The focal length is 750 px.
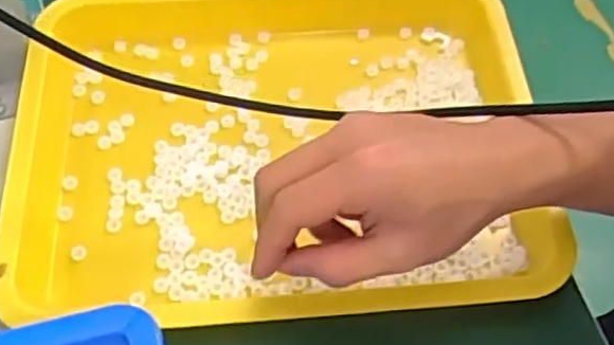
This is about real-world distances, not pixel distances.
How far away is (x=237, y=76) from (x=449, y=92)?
15.1 cm

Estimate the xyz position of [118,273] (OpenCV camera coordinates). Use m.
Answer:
(-0.111, 0.060, 0.447)

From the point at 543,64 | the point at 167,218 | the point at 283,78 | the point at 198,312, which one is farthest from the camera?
the point at 543,64

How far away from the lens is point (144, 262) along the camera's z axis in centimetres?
45.2

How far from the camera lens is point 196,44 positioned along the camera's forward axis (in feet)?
1.809

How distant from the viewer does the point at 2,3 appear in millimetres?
493

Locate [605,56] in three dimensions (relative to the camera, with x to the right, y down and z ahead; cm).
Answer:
(66.6, -25.9, 165.5)

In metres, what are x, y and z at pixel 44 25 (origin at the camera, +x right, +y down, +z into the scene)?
(-0.183, -0.102, 0.536)

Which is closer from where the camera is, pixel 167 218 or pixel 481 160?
pixel 481 160

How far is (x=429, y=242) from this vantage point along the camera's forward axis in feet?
1.098

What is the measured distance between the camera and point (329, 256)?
0.341 m

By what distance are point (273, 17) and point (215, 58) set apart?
5.3cm

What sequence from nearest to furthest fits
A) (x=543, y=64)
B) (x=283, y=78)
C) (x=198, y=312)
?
(x=198, y=312), (x=283, y=78), (x=543, y=64)

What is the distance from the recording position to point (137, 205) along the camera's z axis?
1.556 ft

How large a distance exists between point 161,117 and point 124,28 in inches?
3.27

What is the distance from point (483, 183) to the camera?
33.4 centimetres

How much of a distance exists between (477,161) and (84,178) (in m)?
0.266

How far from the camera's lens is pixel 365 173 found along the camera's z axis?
310 millimetres

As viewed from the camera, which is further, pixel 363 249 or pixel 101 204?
pixel 101 204

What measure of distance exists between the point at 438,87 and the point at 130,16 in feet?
0.741

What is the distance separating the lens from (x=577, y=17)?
172.7 cm

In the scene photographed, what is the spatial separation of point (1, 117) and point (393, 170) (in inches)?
12.61

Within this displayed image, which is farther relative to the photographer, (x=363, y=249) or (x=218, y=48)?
(x=218, y=48)
